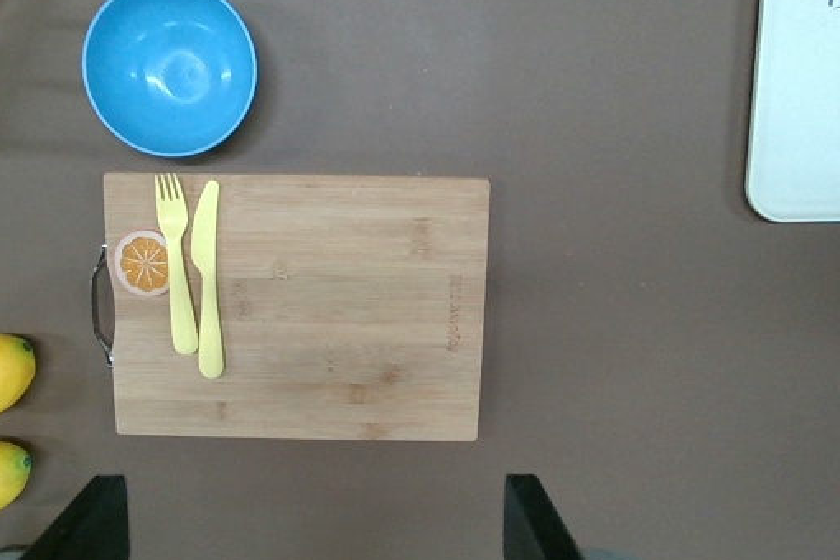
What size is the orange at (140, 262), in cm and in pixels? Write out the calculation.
Actual size ≈ 5.4 cm
Edge pixels: (140, 231), (140, 294)
Apparent size = 294 − 231 = 63 px
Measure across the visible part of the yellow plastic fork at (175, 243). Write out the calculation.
Actual size ≈ 15.8 cm
Edge pixels: (168, 173), (188, 355)
Apparent size = √((188 − 168)² + (355 − 173)²) = 183 px
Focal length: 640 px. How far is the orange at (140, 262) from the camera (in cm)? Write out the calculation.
Distance = focal length × actual size ÷ apparent size = 640 × 5.4 ÷ 63 = 54.9 cm
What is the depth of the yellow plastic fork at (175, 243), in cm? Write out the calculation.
Distance = focal length × actual size ÷ apparent size = 640 × 15.8 ÷ 183 = 55.3 cm
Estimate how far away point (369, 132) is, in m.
0.546
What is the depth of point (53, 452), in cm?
59.1
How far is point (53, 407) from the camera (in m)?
0.585
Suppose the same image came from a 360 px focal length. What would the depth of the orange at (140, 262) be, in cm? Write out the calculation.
Distance = focal length × actual size ÷ apparent size = 360 × 5.4 ÷ 63 = 30.9 cm
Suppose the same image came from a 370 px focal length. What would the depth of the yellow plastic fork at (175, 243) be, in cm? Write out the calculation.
Distance = focal length × actual size ÷ apparent size = 370 × 15.8 ÷ 183 = 31.9 cm
